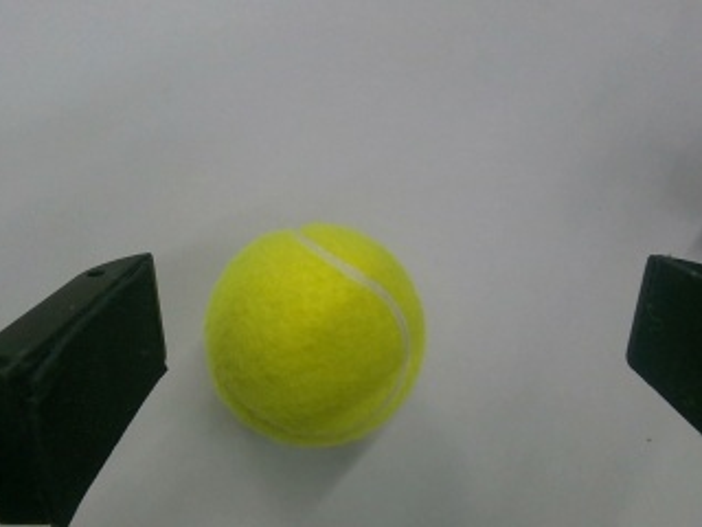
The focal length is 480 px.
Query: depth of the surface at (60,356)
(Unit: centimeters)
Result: approximately 6.3 centimeters
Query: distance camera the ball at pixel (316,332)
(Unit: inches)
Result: approximately 4.6 inches
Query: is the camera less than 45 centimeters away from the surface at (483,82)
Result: yes
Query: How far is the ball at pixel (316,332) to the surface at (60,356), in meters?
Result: approximately 0.063 meters
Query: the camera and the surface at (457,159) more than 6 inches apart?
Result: yes
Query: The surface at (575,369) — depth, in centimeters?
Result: approximately 20.7 centimeters
